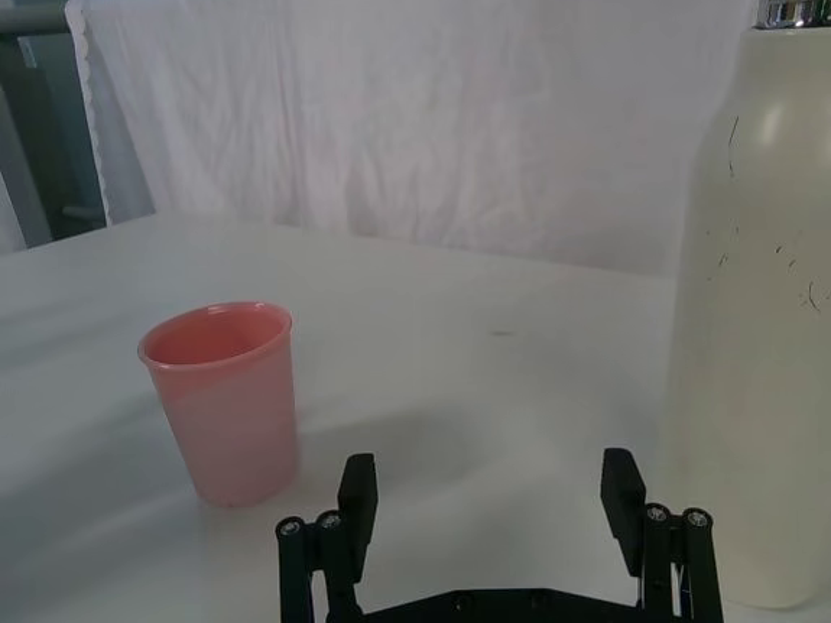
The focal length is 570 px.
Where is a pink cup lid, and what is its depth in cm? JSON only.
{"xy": [223, 399], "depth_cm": 24.9}
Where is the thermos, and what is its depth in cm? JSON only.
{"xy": [801, 278], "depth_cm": 16.2}
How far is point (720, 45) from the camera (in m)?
0.493
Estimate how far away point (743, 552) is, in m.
0.202
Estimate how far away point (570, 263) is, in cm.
63.4
